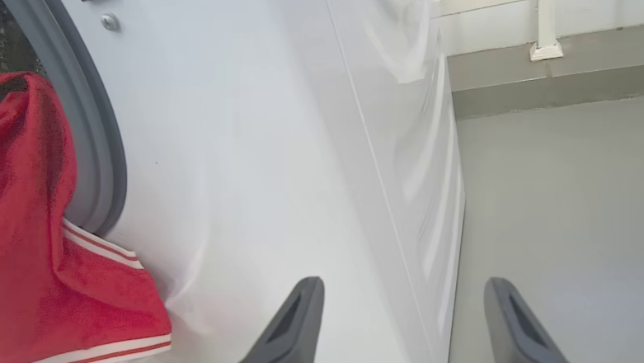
closest to cam between the washing machine at pixel (258, 133) and the surface at (7, 349)?
=> The washing machine at pixel (258, 133)
closest to cam between the surface at (124, 129) and the surface at (635, 42)?
=> The surface at (124, 129)
closest to cam between the surface at (629, 318) and the surface at (367, 276)?
=> The surface at (367, 276)
How far off is the surface at (268, 309) from whoever took this picture? A rough figure will do.
=> 0.31 metres
What distance separates the washing machine at pixel (258, 133) from the surface at (7, 349)? A rough figure will do.
=> 0.27 metres
